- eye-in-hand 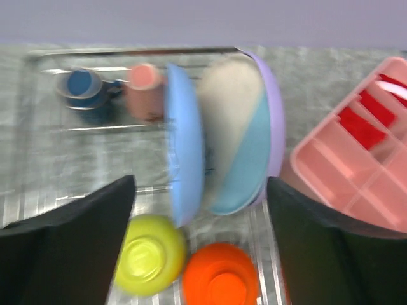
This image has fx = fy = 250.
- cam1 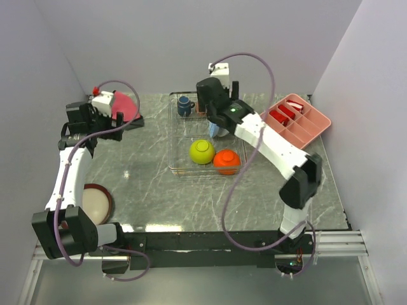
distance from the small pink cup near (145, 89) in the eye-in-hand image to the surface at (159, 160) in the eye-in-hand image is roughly 13.7 cm
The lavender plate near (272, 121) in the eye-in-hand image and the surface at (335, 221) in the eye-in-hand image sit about 16.7 cm from each other.
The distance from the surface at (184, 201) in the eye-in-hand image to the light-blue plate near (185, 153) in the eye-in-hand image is 5.3 cm.
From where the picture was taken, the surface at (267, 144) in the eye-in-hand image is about 25.9 cm away.
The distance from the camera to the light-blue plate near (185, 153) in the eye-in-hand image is 22.8 cm.
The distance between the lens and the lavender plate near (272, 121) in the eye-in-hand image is 23.8 cm.
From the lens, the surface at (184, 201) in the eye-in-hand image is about 24.9 cm away.
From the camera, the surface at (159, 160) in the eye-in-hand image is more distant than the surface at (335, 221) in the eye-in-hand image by 34.8 cm.
